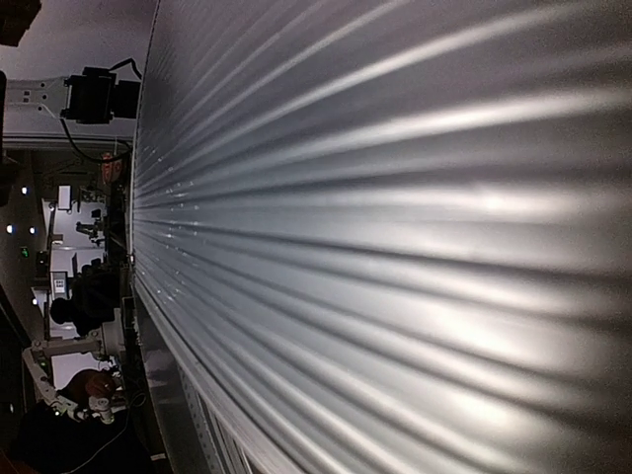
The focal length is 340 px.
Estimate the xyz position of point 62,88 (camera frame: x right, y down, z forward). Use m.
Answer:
(-0.372, -0.211, 0.350)

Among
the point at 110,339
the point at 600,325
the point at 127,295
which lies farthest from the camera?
the point at 110,339

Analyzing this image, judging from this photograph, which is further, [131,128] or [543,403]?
[131,128]

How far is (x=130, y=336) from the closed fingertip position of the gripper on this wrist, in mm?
929

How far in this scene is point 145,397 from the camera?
818 mm

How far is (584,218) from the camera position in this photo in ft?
0.187

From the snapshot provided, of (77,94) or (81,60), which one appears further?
(81,60)

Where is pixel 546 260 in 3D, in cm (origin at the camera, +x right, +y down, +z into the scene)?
(5.0, 0.6, 6.3)

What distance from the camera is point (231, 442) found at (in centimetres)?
21.9

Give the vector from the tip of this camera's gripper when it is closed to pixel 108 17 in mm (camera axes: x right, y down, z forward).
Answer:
(-427, -489, 384)

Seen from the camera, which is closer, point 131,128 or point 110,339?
point 131,128

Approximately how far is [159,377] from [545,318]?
1.843ft

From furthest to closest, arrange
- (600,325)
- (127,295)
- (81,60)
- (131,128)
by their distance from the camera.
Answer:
(127,295) → (131,128) → (81,60) → (600,325)

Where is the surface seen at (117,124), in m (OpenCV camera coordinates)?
(-0.505, -0.272, 0.694)

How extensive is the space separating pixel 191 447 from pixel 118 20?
0.760 m

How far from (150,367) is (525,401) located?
26.37 inches

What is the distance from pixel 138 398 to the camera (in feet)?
2.655

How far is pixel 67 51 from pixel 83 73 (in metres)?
0.260

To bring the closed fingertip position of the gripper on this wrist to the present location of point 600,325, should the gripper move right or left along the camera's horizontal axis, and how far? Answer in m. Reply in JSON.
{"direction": "right", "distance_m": 0.058}

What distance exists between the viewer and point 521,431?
6.3cm

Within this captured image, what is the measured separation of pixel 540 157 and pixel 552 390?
2.12 inches

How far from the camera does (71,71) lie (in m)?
0.527

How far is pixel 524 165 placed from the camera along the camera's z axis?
0.216ft

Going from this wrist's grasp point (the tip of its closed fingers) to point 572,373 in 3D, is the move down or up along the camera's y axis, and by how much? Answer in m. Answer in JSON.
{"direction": "up", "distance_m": 0.023}

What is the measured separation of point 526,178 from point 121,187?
985mm

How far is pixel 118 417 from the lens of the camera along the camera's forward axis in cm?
73.8

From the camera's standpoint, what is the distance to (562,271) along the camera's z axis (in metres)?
0.060
